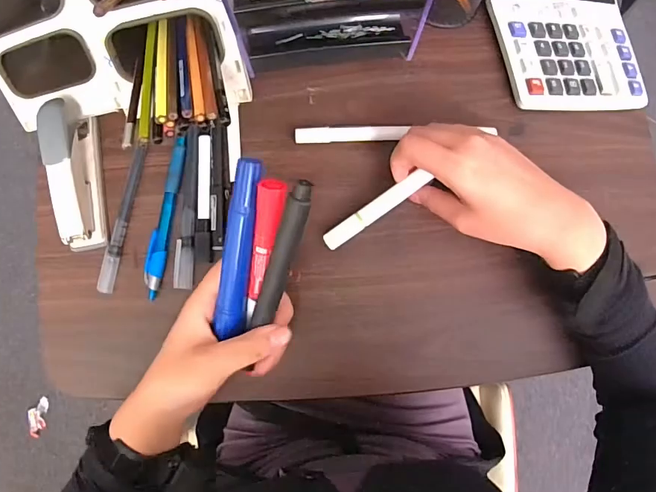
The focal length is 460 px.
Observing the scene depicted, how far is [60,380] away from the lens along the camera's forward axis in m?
0.35

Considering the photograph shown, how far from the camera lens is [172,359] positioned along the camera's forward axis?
27.3 cm

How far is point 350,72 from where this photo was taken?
0.36 m

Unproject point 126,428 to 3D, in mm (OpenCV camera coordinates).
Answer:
(-140, 133, 287)

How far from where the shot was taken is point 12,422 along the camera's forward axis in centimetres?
105.7

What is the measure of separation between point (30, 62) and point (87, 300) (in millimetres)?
233

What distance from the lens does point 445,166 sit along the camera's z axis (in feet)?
0.93

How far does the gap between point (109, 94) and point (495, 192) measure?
31.2 centimetres

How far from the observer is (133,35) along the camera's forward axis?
0.998 feet

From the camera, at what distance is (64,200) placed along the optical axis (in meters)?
0.31

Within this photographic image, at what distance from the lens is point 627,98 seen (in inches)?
13.71

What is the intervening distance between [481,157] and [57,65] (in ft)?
1.20

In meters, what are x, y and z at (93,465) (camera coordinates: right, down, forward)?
(-0.169, 0.169, 0.284)

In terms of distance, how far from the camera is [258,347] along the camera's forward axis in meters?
0.26

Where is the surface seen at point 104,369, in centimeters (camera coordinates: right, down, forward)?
(-18.7, 10.7, 34.7)
